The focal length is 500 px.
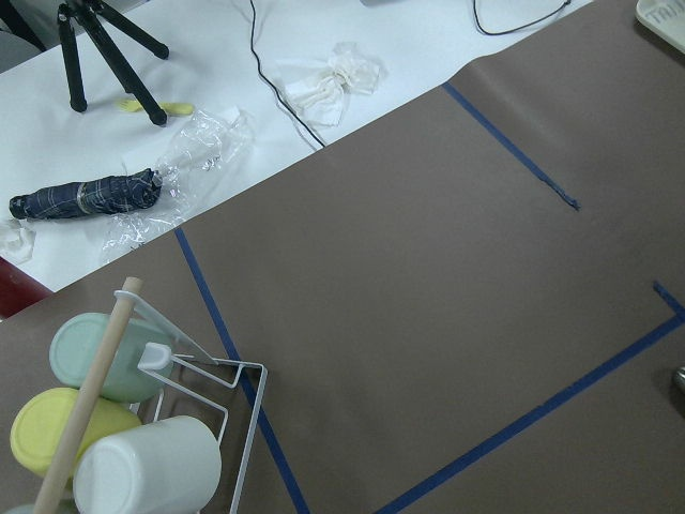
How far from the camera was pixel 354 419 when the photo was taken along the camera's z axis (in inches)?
18.65

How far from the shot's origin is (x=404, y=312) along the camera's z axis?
0.518 meters

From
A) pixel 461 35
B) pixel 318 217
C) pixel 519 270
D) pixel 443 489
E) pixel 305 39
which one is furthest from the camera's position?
pixel 305 39

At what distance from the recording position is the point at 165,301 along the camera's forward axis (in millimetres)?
571

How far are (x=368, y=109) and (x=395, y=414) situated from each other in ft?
1.647

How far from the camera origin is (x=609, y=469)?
41.9 centimetres

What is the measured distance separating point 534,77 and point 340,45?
0.368 m

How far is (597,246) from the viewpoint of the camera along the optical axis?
518 mm

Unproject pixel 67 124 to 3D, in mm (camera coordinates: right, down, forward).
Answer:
(-495, -243, 894)

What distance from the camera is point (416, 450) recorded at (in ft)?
1.480

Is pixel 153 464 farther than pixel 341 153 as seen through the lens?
No

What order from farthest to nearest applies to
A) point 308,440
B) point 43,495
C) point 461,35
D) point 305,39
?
1. point 305,39
2. point 461,35
3. point 308,440
4. point 43,495

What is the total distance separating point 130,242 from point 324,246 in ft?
1.135

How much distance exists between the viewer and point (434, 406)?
18.40 inches

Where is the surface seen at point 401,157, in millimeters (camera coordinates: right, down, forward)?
(73, -126, 615)

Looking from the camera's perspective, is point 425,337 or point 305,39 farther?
point 305,39

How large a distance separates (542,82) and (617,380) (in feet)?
1.255

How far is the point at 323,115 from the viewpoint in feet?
2.629

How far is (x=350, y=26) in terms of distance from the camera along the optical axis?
2.927ft

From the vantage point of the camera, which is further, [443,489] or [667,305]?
[667,305]

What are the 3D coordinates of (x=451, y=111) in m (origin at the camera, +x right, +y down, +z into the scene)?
(0.138, -0.189, 0.637)

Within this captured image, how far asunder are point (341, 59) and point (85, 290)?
553mm

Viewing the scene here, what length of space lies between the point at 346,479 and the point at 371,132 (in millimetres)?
411
